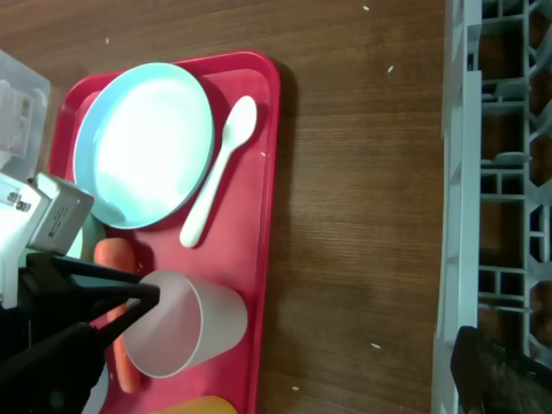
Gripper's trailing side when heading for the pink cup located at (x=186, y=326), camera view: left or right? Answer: right
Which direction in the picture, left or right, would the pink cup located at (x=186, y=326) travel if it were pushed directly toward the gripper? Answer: right
